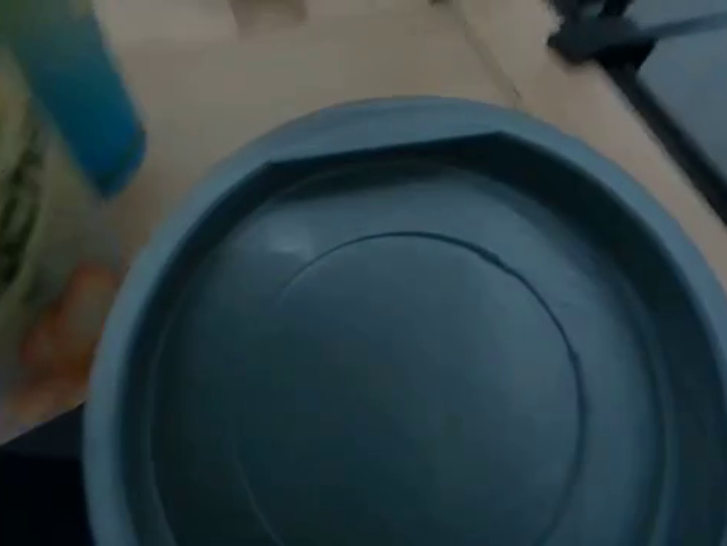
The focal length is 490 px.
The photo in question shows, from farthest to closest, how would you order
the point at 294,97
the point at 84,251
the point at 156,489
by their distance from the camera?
1. the point at 294,97
2. the point at 84,251
3. the point at 156,489

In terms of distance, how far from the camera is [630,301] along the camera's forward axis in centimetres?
7.4

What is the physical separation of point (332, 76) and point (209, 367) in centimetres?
17.2

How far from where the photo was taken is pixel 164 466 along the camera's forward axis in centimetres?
6.7

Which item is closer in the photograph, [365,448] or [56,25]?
[365,448]

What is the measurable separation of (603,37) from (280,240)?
303mm

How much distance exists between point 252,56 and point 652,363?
0.649 feet

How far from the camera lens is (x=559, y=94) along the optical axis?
0.284m

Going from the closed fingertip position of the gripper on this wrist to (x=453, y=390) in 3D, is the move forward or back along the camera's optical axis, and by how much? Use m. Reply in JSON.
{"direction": "back", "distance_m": 0.037}

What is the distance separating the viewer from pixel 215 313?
2.79 inches

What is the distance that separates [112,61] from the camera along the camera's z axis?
15.5 centimetres

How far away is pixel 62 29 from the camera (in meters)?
0.124

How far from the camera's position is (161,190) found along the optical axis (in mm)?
176

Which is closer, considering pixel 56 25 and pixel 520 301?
pixel 520 301

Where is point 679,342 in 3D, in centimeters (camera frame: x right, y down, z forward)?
(4.2, 0.9, 6.9)

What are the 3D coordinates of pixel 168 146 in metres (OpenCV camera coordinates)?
(-0.076, -0.049, 0.186)

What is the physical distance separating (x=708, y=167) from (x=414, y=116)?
0.846 ft

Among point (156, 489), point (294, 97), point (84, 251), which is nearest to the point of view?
point (156, 489)

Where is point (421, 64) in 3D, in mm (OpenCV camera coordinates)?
(25, -91, 219)

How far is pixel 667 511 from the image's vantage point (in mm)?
64

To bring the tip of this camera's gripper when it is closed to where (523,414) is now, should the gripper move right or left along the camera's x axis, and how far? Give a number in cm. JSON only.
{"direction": "right", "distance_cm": 2.2}

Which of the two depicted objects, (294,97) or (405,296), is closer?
(405,296)

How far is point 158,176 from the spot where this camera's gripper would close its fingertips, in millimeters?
118

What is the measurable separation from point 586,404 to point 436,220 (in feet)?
0.111

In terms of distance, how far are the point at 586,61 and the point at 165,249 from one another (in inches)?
12.10

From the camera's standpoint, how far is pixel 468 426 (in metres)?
0.072

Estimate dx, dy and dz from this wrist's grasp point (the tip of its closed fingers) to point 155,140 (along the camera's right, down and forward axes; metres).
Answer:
(-0.083, -0.072, 0.077)
